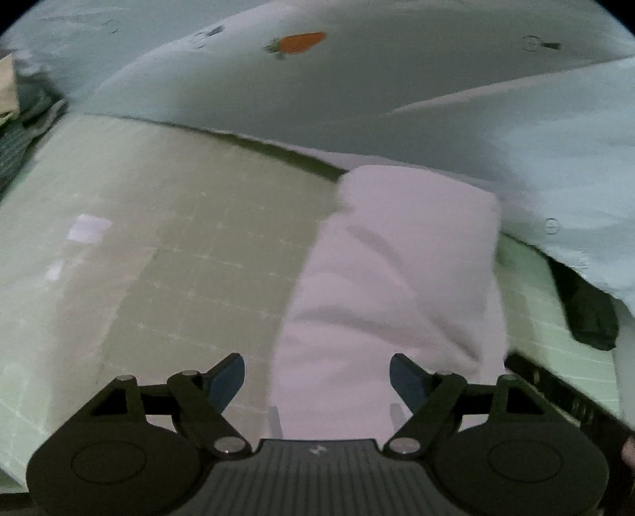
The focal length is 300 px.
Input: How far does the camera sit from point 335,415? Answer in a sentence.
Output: It's about 21.9 centimetres away.
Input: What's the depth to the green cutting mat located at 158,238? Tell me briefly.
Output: Roughly 25.7 centimetres.
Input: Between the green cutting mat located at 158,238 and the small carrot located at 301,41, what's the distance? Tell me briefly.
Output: Looks like 27.4 centimetres.
